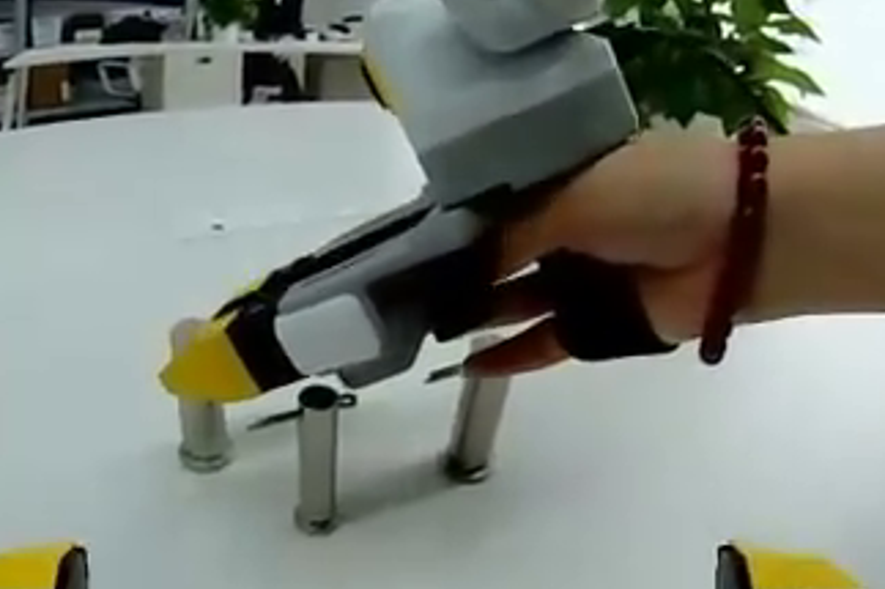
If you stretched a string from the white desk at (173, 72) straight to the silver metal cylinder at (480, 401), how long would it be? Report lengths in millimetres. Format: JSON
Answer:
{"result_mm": 2832}
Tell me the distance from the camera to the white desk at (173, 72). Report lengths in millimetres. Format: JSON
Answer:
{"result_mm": 2563}
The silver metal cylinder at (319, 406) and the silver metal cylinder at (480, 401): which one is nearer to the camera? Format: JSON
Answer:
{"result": "silver metal cylinder at (319, 406)"}
